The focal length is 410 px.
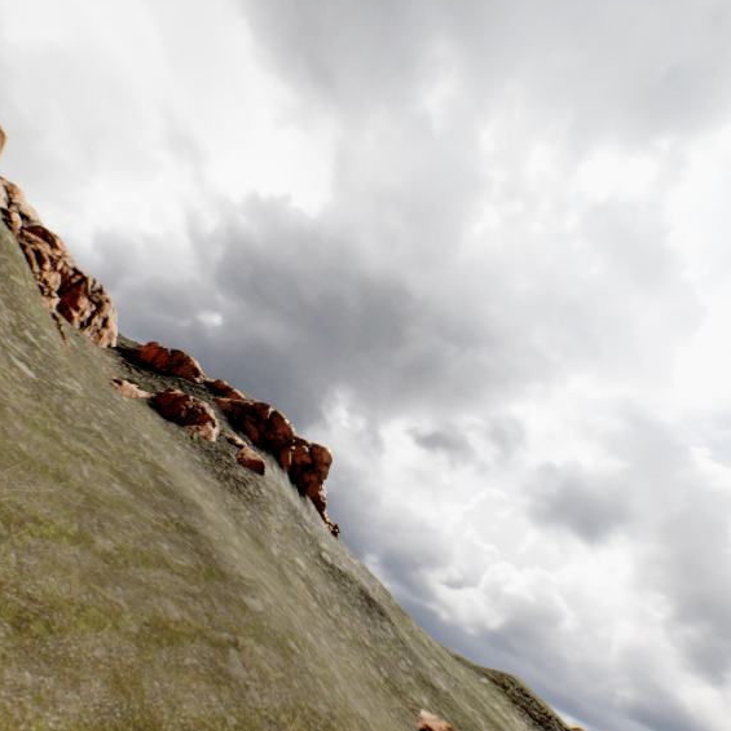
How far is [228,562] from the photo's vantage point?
18067 millimetres

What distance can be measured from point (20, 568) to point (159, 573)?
16.5 ft

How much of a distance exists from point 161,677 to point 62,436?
11626 millimetres

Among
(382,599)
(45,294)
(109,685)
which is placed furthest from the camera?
(382,599)

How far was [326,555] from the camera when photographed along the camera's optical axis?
35470mm

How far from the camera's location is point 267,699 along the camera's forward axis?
11595 millimetres

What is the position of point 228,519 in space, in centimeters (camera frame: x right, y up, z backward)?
(-841, -952, -2545)

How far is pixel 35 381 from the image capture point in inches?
780

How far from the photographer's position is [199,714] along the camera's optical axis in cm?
942

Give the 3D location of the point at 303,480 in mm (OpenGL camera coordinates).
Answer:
(-8393, -15737, -55890)

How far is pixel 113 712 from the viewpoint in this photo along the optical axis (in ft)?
26.1

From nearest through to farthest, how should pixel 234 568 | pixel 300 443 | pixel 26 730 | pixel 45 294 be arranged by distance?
1. pixel 26 730
2. pixel 234 568
3. pixel 45 294
4. pixel 300 443

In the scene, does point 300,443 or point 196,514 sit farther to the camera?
point 300,443

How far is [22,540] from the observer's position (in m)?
10.2

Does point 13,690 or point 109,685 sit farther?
point 109,685

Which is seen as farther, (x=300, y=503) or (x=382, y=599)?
(x=300, y=503)

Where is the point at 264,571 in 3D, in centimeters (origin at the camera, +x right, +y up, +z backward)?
(-544, -1115, -2217)

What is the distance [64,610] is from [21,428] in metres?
8.30

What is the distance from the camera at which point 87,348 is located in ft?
121

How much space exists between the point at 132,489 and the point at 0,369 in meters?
7.06

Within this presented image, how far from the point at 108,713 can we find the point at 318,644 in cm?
1267

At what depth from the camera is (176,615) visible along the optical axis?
12.2 m

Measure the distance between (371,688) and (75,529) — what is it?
17406mm
